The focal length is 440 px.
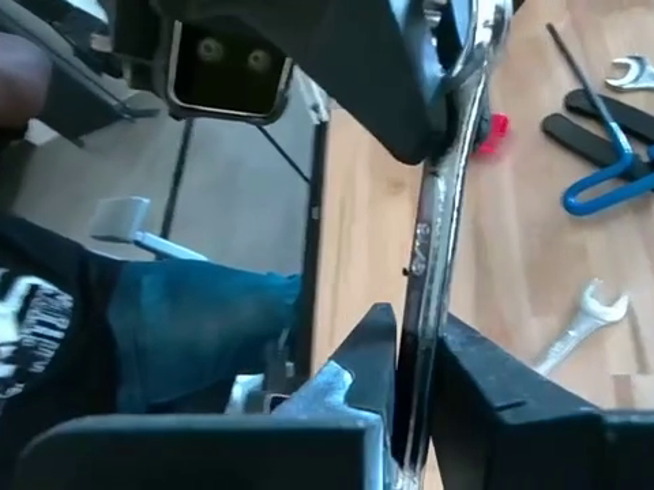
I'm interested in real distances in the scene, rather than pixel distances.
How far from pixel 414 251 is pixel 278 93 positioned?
0.115 m

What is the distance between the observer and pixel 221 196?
1.888m

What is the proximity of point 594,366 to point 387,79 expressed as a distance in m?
0.263

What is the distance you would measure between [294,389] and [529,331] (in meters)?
0.190

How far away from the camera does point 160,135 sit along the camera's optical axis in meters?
2.320

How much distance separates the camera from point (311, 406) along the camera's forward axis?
2.36 inches

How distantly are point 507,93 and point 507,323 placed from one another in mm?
203

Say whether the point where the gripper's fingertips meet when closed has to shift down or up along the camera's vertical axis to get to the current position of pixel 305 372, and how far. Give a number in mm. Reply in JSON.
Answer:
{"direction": "down", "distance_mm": 92}

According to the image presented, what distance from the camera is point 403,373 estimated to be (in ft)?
0.280

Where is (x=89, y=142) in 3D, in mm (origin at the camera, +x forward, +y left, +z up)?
(2762, 1414, 615)

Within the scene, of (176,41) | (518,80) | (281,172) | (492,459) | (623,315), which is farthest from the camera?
(281,172)

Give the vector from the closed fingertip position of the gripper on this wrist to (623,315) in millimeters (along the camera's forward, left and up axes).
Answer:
(157, -169, -26)

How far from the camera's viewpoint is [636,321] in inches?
10.20

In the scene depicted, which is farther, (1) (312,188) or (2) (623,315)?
(1) (312,188)

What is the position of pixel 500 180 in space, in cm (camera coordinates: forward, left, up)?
(34.7, -14.1, 5.3)

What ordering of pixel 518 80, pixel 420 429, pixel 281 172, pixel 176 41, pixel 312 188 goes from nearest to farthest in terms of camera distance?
pixel 420 429 → pixel 176 41 → pixel 518 80 → pixel 312 188 → pixel 281 172

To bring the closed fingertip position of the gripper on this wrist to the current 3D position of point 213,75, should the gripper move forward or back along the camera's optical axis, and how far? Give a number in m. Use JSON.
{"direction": "forward", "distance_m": 0.056}

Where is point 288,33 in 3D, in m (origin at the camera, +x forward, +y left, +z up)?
(0.098, 0.008, 0.047)

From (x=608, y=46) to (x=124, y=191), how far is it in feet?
7.627

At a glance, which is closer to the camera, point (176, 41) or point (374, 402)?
point (374, 402)

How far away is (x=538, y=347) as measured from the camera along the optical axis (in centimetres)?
28.6

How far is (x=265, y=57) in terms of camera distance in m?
0.168

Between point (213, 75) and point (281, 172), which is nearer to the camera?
point (213, 75)

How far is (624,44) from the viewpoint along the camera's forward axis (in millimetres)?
328

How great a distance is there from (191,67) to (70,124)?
2.916m

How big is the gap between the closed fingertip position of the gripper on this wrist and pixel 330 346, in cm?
28.3

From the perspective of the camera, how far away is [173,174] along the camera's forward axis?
211.1 centimetres
